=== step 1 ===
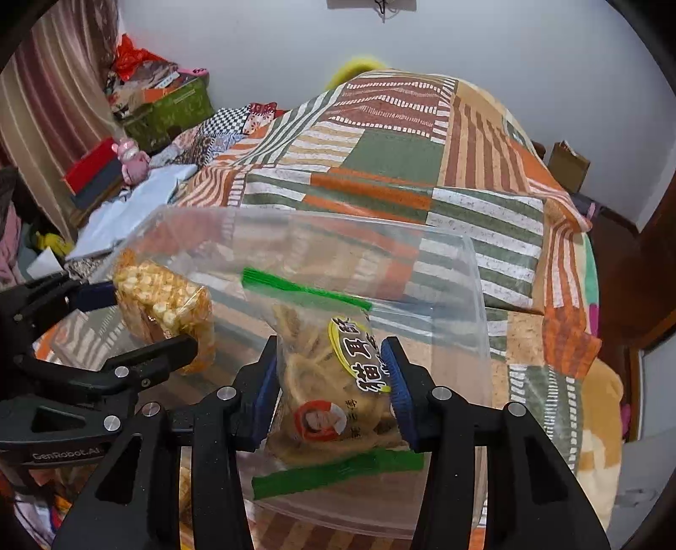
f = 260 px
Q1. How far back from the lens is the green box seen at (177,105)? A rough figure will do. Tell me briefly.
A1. 103 cm or so.

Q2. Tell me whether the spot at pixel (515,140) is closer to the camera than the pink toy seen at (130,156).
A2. yes

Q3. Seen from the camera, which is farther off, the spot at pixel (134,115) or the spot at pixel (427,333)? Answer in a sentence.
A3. The farther one is the spot at pixel (134,115).

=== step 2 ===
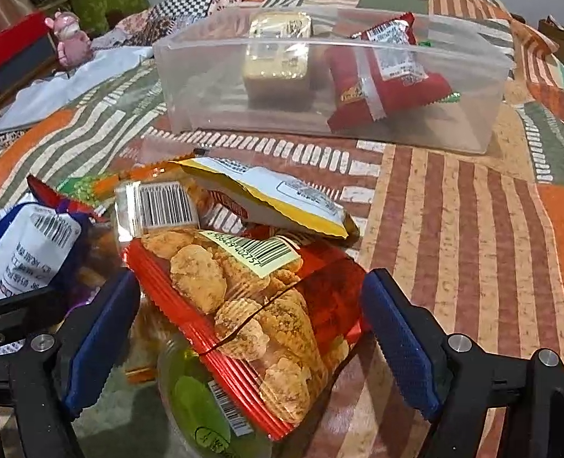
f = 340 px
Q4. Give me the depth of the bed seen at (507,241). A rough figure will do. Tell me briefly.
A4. Around 17 cm.

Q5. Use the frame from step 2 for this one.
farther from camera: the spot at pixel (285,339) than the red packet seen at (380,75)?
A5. no

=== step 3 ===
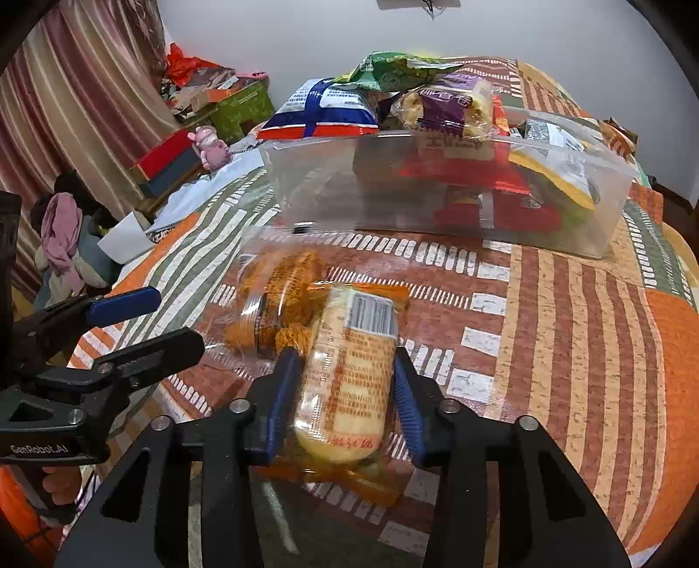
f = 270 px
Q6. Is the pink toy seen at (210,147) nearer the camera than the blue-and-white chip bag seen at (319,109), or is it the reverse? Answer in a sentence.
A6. It looks like the blue-and-white chip bag is nearer.

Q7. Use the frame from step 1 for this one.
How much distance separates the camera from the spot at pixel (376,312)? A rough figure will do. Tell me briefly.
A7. Close to 20 cm.

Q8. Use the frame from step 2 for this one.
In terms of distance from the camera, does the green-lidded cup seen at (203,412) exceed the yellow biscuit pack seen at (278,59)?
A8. no

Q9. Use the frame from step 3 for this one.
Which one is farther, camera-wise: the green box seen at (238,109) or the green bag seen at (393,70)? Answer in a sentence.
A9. My answer is the green box.

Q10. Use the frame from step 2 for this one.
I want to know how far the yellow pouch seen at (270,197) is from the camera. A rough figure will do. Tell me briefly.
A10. About 11 cm from the camera.

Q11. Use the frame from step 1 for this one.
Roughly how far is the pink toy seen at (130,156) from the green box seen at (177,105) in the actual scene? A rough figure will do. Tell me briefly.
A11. About 64 cm apart.

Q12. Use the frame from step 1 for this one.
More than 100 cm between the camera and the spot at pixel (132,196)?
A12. no

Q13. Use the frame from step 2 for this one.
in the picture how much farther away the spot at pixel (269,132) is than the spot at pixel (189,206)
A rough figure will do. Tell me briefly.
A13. Just about 10 cm.

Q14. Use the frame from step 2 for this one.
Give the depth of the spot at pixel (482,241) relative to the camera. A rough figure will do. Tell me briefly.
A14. Roughly 17 cm.

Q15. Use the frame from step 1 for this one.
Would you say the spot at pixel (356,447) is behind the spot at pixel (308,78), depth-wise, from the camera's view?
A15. no

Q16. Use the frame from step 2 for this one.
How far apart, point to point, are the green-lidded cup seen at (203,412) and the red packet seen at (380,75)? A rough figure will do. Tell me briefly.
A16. Best guess: 21 cm.

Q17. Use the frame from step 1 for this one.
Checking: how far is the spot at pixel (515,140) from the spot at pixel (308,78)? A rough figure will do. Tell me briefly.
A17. About 121 cm.

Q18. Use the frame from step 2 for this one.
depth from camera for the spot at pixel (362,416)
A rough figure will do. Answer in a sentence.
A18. The camera is 12 cm from the spot at pixel (362,416).

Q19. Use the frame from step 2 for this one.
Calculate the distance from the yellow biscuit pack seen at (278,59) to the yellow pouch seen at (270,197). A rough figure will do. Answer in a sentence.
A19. My estimate is 13 cm.

